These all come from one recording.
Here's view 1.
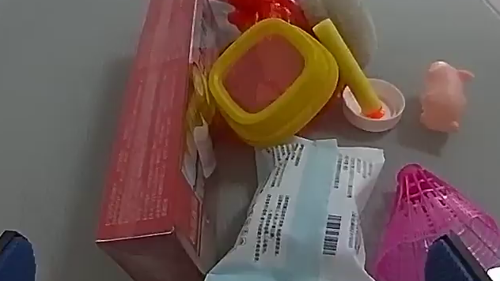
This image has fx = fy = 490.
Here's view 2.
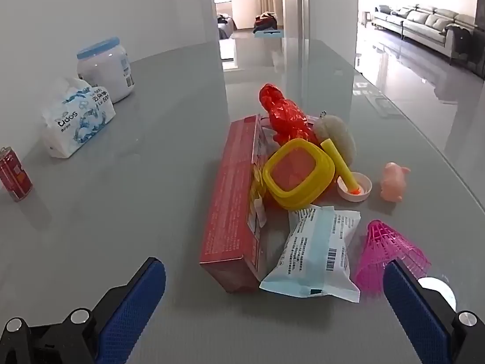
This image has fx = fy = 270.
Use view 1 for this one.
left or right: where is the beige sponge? Right
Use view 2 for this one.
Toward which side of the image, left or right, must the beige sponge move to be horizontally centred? Left
